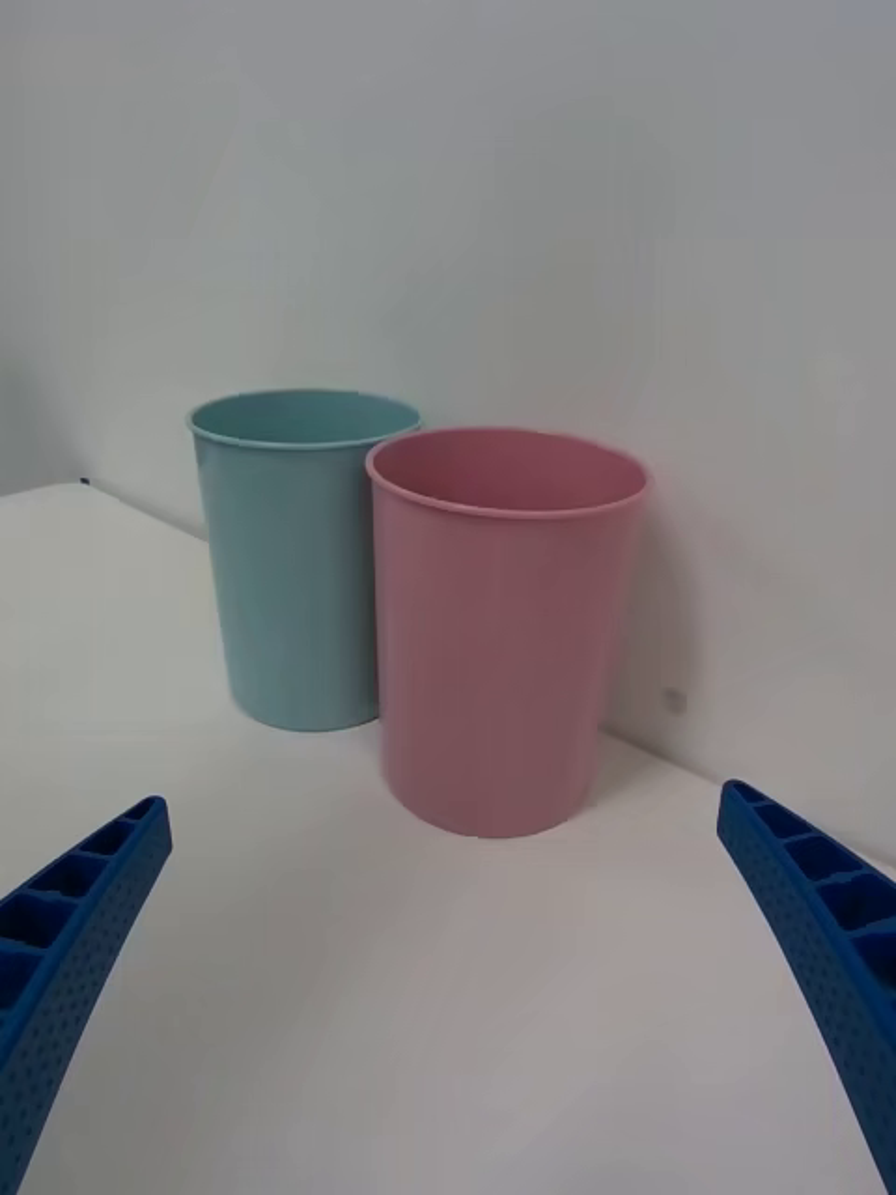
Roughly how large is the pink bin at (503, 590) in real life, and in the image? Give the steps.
Actual size ≈ 26.2 cm
Opposite edges: (507, 428), (507, 835)
Size in the image = 835 − 428 = 407 px
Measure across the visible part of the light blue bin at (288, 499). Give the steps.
Actual size ≈ 26.3 cm
Opposite edges: (304, 391), (304, 729)
Size in the image = 729 − 391 = 338 px
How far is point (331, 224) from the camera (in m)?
0.571
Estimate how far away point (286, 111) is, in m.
0.561
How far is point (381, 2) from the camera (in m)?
0.479
